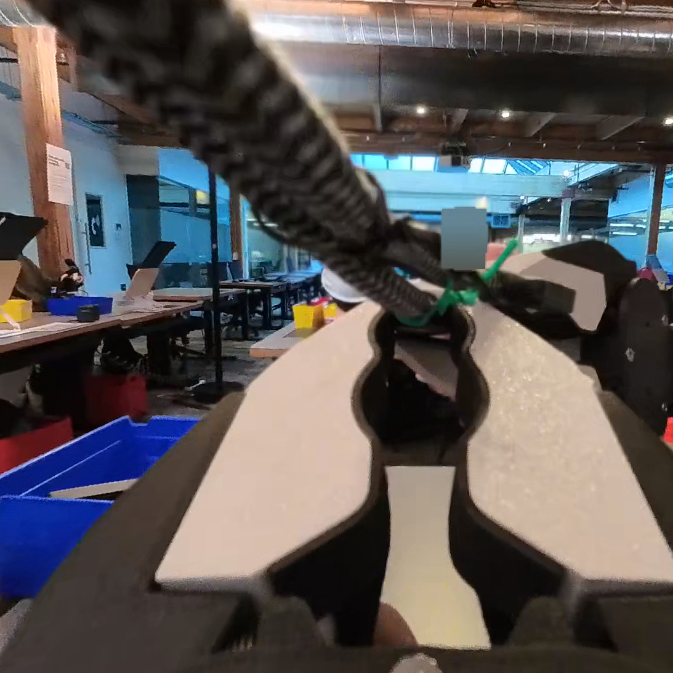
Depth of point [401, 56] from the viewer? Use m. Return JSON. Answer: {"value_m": 4.031}
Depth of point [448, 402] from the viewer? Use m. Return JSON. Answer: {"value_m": 2.915}
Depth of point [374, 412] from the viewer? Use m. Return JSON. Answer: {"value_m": 0.105}
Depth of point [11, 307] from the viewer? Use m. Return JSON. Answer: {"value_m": 2.879}
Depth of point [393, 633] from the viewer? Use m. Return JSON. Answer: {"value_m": 0.332}
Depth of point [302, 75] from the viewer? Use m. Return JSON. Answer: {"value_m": 4.182}
